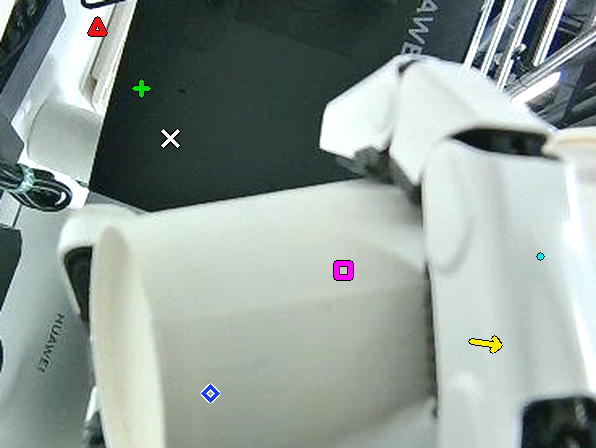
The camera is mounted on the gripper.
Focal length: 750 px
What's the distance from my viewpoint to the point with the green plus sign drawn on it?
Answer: That's 0.749 m.
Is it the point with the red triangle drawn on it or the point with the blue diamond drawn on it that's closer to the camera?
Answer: The point with the blue diamond drawn on it, by the look of it.
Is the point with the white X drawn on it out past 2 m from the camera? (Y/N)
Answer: N
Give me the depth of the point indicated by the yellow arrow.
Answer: I'd say 0.086 m.
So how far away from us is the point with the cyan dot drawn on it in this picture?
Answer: The depth is 0.089 m.
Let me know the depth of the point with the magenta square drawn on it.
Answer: About 0.101 m from the camera.
